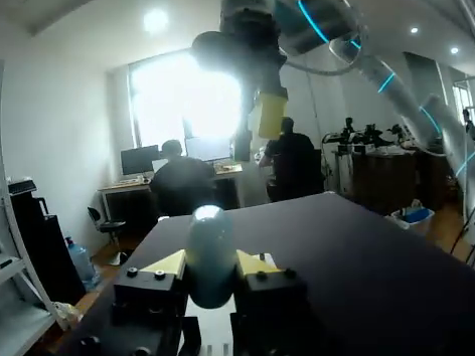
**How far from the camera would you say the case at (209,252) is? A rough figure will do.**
Around 9cm.

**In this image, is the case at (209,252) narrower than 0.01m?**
No

